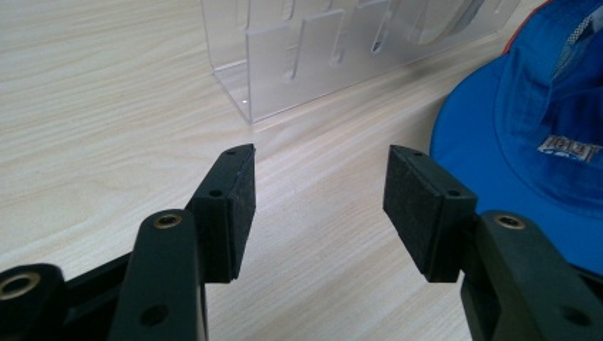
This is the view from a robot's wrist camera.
For this image, determine the depth of point column 289, row 23. In centimetres, please. Answer in JSON.
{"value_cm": 16.9}

For this image, determine the depth of point column 114, row 145. In centimetres, please. Answer in JSON.
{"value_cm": 19.3}

For this image, determine the depth of point column 161, row 36. In centimetres, please. Answer in JSON.
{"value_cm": 26.4}

